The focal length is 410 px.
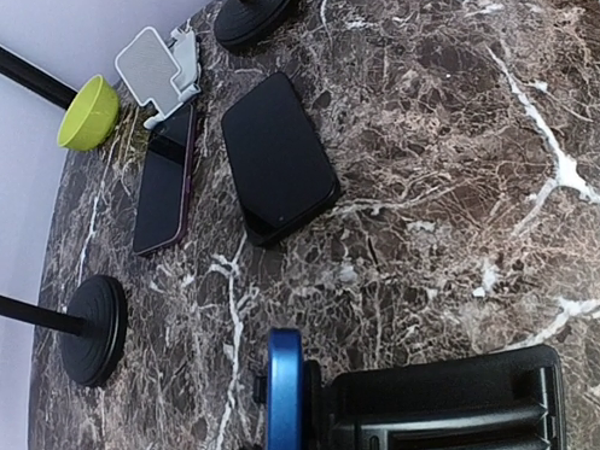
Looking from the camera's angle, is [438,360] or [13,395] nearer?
[438,360]

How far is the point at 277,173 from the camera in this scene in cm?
28.5

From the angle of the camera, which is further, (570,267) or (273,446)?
(570,267)

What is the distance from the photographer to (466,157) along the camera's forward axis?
215 mm

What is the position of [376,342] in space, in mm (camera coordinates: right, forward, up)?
(40, 208, -61)

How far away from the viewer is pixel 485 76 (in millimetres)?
224

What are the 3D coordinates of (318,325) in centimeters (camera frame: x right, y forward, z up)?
(1.1, 23.2, -5.7)

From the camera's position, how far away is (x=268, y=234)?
0.268 meters

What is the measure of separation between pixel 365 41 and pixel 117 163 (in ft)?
1.067

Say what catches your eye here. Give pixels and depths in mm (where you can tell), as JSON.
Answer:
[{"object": "white stand", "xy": [157, 69], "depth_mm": 395}, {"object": "yellow bowl", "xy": [88, 114]}]

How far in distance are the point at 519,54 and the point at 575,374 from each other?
18.1 centimetres

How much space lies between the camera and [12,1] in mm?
484

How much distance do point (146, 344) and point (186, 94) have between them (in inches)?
9.50

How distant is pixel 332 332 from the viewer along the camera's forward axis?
8.85 inches

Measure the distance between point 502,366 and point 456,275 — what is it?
52mm

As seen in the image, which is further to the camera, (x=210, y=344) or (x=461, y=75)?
(x=210, y=344)

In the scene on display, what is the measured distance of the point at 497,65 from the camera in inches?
8.71

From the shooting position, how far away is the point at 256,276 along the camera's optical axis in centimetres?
27.1
